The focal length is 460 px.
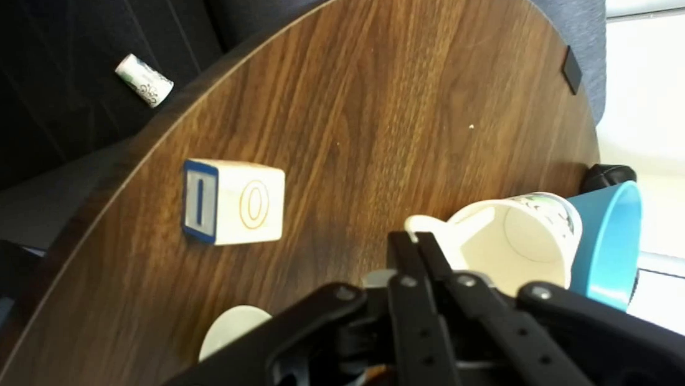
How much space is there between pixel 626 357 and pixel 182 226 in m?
0.160

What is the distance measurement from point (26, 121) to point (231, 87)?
1.075 meters

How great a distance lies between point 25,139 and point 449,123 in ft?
3.511

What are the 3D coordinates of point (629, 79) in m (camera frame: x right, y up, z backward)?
(0.940, 0.371, -1.532)

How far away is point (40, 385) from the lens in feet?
0.530

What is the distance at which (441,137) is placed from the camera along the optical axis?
332 millimetres

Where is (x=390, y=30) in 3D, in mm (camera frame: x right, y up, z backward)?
(29, 97, -276)

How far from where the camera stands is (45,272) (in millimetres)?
167

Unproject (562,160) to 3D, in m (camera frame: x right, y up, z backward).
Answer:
(0.241, 0.035, -0.510)

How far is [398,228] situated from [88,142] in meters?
1.071

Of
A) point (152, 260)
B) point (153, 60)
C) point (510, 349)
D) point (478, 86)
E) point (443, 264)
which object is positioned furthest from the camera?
point (153, 60)

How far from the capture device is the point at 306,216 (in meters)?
0.246

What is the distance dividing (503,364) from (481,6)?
1.042 ft

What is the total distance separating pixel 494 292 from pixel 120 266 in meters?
0.139

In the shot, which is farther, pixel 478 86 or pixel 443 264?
pixel 478 86

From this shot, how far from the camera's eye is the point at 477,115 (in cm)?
36.7

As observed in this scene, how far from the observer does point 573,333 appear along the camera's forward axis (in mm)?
111

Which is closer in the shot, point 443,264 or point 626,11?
point 443,264

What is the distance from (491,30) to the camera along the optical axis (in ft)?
1.188

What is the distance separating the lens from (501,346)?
0.306ft

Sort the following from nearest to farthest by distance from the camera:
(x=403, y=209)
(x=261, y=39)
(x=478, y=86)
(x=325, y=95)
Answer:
(x=261, y=39) < (x=325, y=95) < (x=403, y=209) < (x=478, y=86)

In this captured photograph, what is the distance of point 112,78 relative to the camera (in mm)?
1151

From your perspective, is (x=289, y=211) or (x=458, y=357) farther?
(x=289, y=211)
